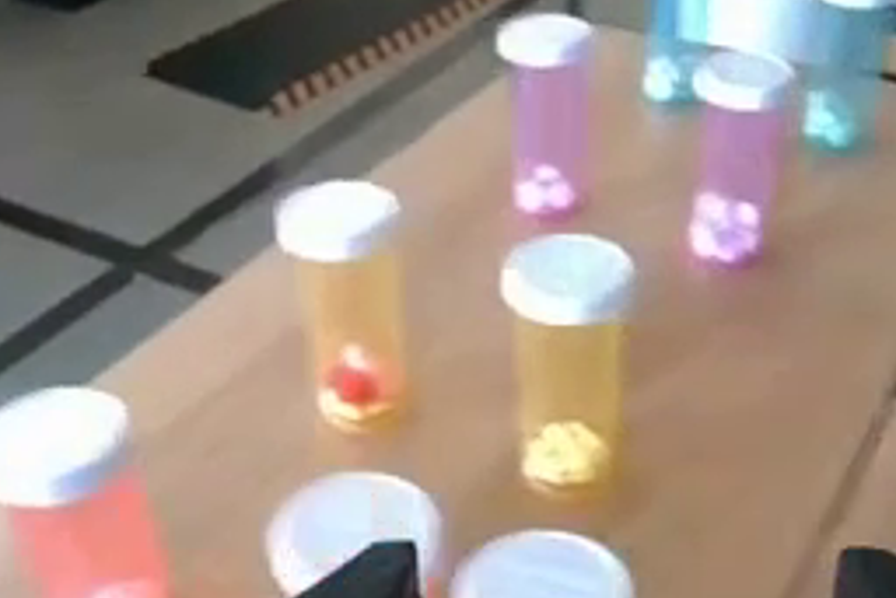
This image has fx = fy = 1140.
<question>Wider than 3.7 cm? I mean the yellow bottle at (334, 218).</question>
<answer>nope</answer>
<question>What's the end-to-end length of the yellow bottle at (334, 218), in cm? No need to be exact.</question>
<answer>6 cm</answer>
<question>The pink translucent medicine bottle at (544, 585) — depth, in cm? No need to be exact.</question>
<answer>18 cm</answer>
